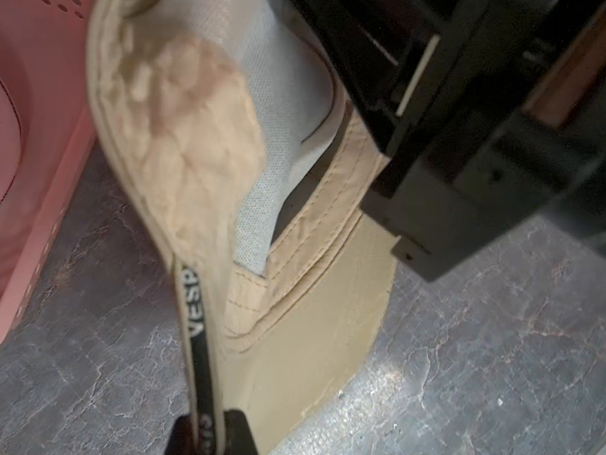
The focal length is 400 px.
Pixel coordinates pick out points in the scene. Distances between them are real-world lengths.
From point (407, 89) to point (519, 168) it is 2 inches.
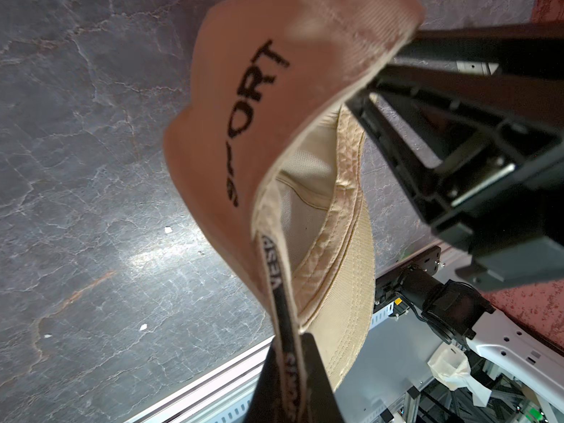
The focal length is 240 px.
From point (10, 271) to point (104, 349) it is 5 inches.
